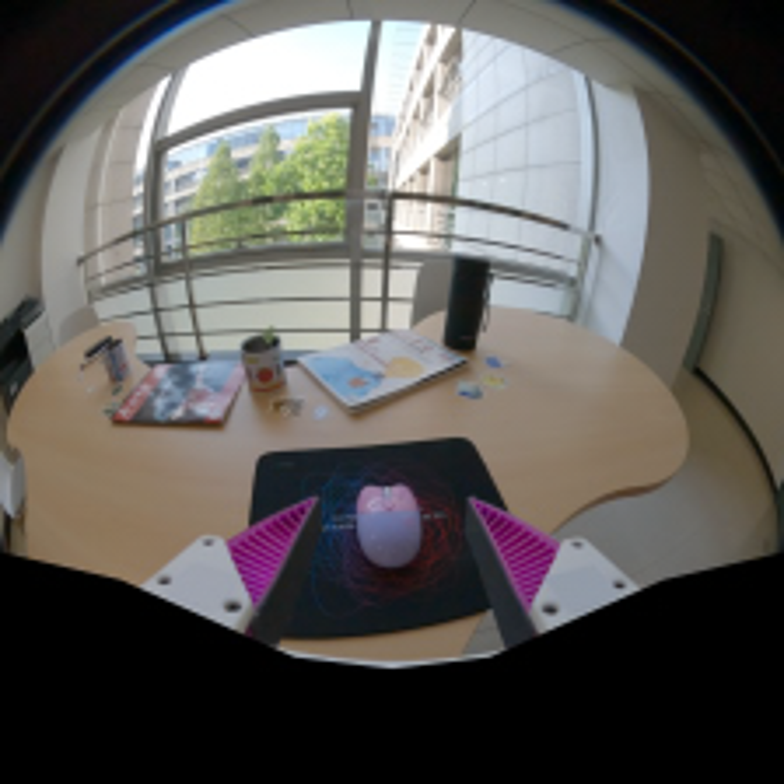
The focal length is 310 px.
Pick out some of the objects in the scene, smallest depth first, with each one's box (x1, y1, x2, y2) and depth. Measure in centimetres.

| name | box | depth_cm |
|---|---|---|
| black mouse pad | [248, 438, 504, 637] | 24.1 |
| pink computer mouse | [357, 483, 424, 567] | 26.1 |
| small potted plant | [242, 326, 287, 392] | 45.7 |
| red grey magazine | [112, 360, 245, 424] | 47.1 |
| small puzzle piece | [458, 382, 483, 399] | 55.1 |
| white blue book | [298, 329, 466, 413] | 55.8 |
| black cylindrical speaker | [444, 256, 490, 350] | 59.3 |

